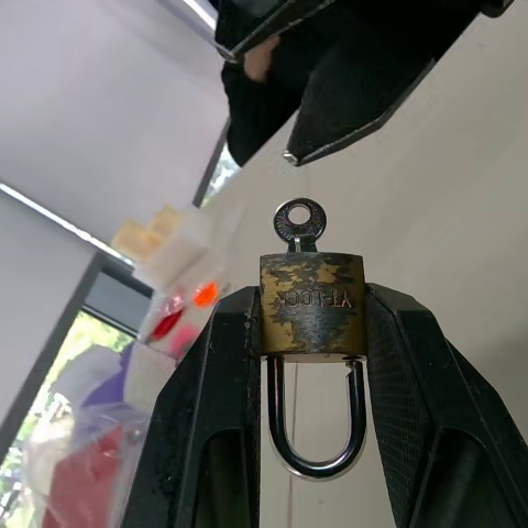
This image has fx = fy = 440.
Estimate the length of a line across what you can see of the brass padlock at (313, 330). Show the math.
True span: about 6.4 cm
Endpoints: (310, 200), (318, 478)
Span in the image = sqrt((318 - 310)^2 + (478 - 200)^2) = 278 px
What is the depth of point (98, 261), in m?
0.952
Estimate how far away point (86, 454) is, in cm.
35.6
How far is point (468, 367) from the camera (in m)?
0.067
